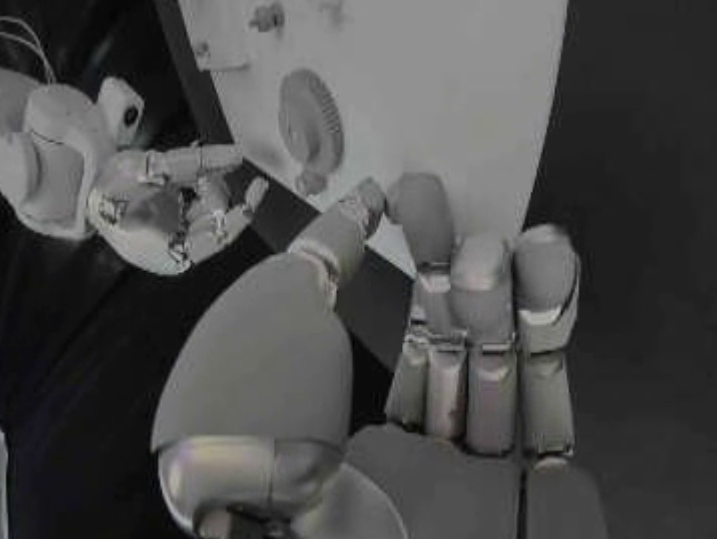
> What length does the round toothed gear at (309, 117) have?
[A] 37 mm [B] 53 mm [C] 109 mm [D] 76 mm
D
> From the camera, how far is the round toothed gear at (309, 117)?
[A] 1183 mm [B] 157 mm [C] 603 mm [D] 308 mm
B
